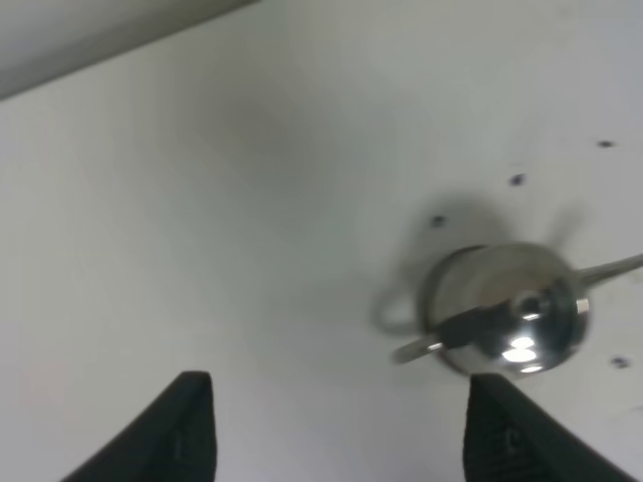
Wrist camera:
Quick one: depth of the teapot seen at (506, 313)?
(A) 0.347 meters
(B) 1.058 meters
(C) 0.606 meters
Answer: (A)
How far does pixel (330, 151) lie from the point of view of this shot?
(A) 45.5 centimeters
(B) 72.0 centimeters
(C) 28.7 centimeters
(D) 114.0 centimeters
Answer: (A)
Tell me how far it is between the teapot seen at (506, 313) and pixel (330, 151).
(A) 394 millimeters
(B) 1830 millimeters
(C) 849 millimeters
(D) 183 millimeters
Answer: (D)
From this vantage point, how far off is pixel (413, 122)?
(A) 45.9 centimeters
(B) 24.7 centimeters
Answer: (A)
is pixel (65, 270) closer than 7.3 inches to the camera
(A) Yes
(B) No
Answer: (B)
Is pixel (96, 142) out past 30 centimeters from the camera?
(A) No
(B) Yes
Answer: (B)
